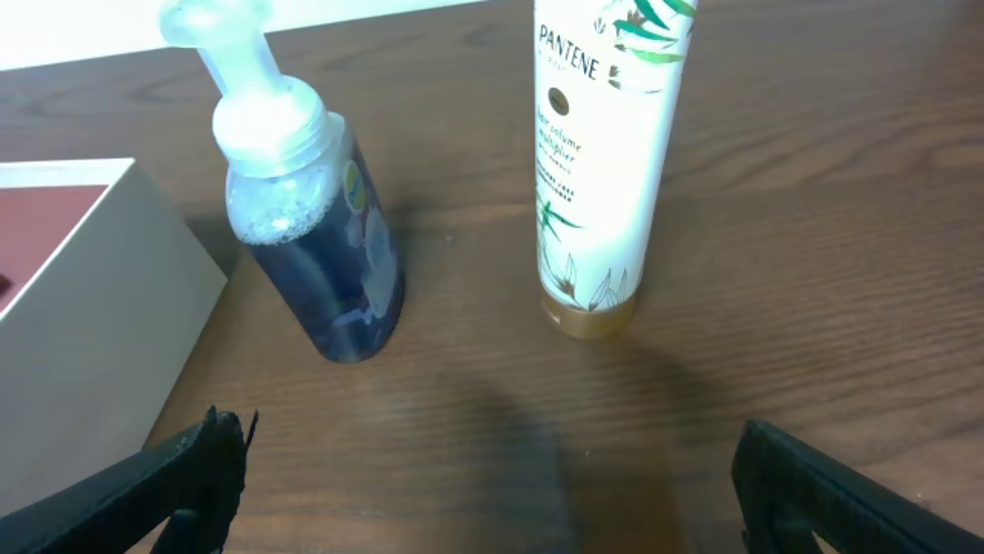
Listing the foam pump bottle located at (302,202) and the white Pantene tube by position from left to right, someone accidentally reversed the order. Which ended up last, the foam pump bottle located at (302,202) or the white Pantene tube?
the foam pump bottle
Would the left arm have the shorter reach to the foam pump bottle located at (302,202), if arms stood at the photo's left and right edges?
yes
